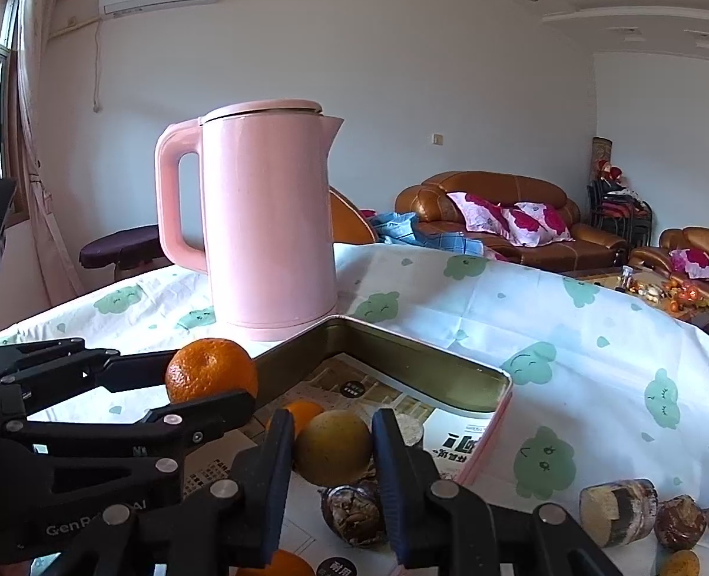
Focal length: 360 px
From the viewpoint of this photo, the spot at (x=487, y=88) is 2779 mm away.
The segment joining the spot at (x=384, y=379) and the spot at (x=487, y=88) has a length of 3370 mm.
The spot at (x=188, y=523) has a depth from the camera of 57 mm.
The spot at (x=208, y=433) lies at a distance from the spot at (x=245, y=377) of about 39 mm.
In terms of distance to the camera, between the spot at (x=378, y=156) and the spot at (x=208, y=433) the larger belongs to the spot at (x=378, y=156).
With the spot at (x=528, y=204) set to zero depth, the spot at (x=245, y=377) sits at -2582 mm.
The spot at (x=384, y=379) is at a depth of 275 mm.
